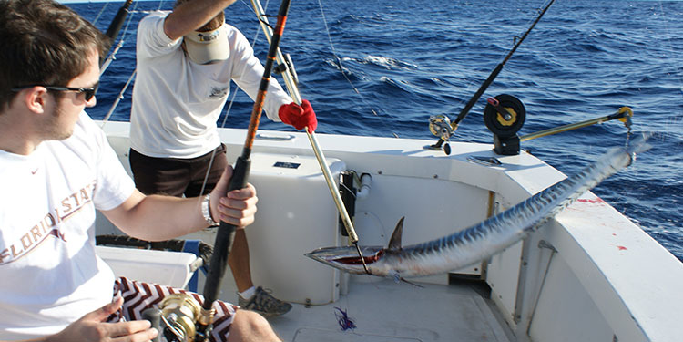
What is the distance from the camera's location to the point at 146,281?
1.72 metres

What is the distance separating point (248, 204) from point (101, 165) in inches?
22.4

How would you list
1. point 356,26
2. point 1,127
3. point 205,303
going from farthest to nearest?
point 356,26
point 205,303
point 1,127

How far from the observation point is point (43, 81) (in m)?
1.09

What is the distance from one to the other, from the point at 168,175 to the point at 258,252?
2.01 feet

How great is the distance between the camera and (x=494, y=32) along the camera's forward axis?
12.1 m

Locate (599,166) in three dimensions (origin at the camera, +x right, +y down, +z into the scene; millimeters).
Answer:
(956, -17, 1779)

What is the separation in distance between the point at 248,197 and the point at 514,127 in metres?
1.77

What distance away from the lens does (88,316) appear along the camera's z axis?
1.22 meters

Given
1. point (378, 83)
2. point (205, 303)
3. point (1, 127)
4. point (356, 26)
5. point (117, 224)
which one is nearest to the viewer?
point (1, 127)

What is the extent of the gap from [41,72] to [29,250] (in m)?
0.46

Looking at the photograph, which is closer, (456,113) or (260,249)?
(260,249)

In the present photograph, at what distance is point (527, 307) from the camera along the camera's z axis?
2283mm

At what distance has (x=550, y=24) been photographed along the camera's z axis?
14625 millimetres

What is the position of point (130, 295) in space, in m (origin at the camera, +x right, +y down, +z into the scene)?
(-0.68, 0.41, 1.56)

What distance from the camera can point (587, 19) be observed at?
634 inches

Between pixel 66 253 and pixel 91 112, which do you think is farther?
pixel 91 112

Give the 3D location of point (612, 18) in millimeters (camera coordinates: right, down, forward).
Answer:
(9065, -5088, 16078)

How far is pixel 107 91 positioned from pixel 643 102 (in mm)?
7140

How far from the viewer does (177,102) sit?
224 centimetres

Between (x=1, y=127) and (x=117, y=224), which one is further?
(x=117, y=224)

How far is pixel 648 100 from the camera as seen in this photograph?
596 cm

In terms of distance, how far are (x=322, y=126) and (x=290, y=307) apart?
3204 millimetres
